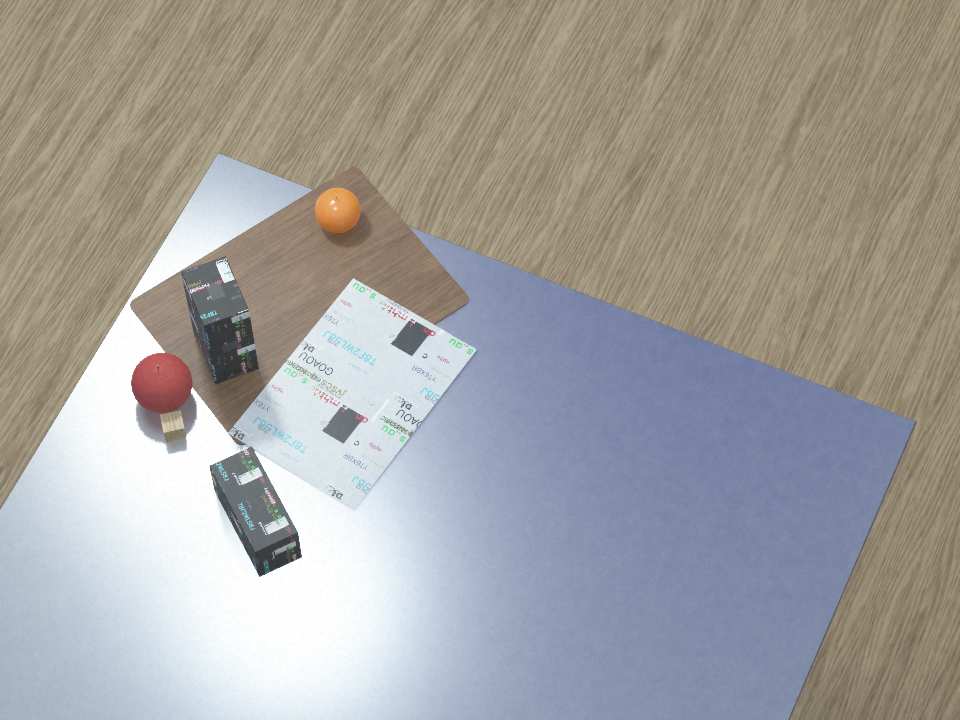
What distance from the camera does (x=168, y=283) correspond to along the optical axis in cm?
366.9

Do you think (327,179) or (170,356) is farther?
(327,179)

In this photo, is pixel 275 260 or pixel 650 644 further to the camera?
pixel 275 260

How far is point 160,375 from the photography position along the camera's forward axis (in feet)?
11.518

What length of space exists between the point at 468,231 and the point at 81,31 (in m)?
0.859

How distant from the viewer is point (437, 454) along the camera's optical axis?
3.533m

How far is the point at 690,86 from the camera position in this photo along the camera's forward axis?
4.838 metres

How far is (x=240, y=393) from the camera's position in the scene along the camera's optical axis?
3580 mm

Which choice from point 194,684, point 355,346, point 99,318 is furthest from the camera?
point 99,318

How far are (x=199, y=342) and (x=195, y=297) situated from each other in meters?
0.139

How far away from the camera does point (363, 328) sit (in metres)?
3.629

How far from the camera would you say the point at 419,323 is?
3633 mm

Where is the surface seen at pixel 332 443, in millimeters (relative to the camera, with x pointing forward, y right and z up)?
(3540, -201, -114)

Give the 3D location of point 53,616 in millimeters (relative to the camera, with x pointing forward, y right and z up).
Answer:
(3419, -560, -337)

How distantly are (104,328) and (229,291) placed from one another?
1.163 meters

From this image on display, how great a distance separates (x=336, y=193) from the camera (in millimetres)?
3672

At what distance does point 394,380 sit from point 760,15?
1628 mm
